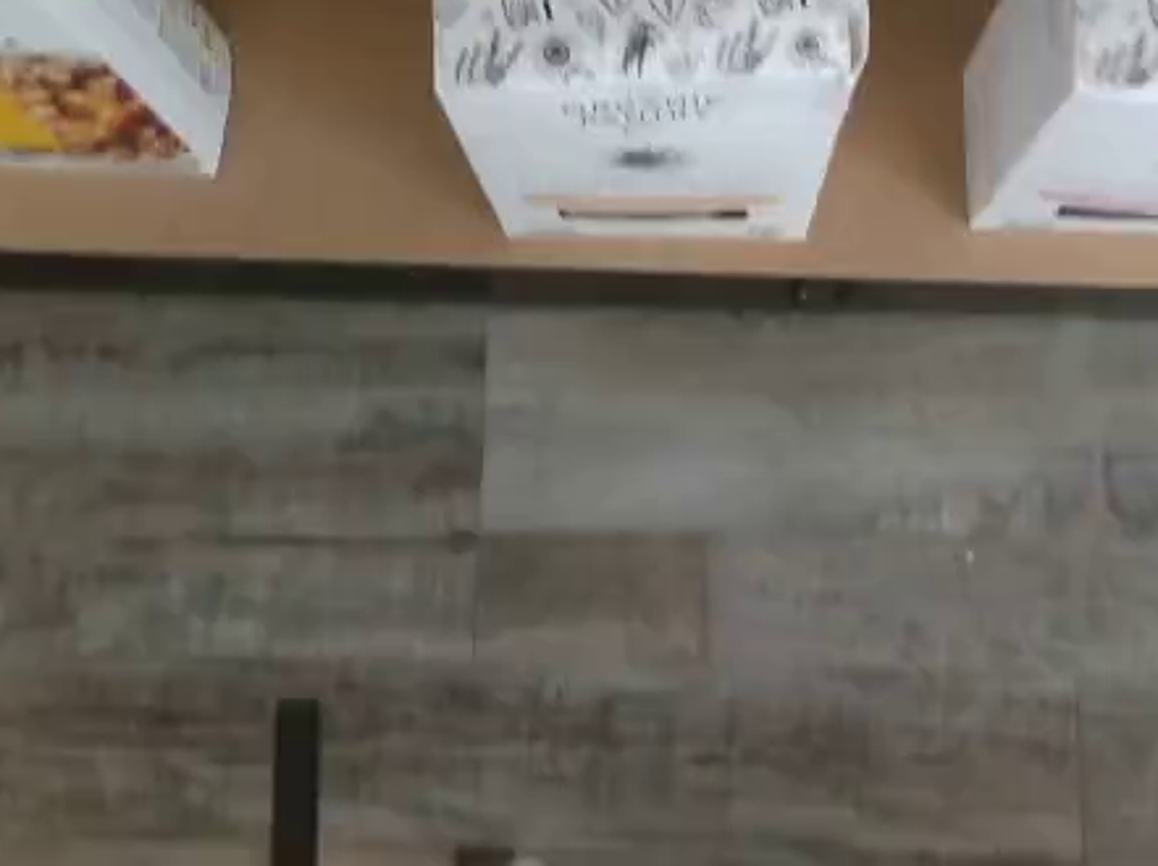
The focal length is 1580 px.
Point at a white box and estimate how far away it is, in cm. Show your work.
Pixel: (655, 51)
Endpoints: (437, 60), (865, 60)
Size in the image = 865 - 437 = 428 px
Real size ≈ 12.2 cm
Depth = focal length · real size / size in the image = 1580 · 12.2 / 428 = 45.0 cm
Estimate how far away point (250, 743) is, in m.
0.655
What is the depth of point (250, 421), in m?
0.687
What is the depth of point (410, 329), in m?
0.695
